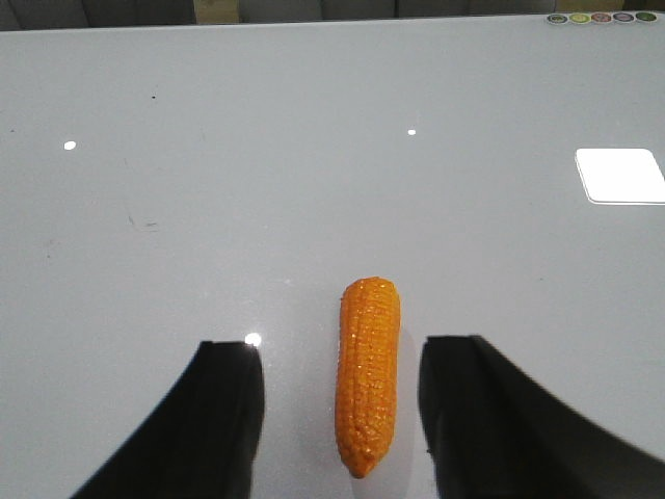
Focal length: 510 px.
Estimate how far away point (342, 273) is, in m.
0.435
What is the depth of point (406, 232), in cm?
46.2
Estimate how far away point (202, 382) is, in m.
0.096
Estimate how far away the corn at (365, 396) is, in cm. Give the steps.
Actual span ≈ 13.4 cm
Endpoints: (362, 477), (371, 277)
Span in the image = √((371 − 362)² + (477 − 277)²) = 200 px
Distance from the camera = focal length × actual span ÷ span in the image = 510 × 13.4 ÷ 200 = 34.2 cm
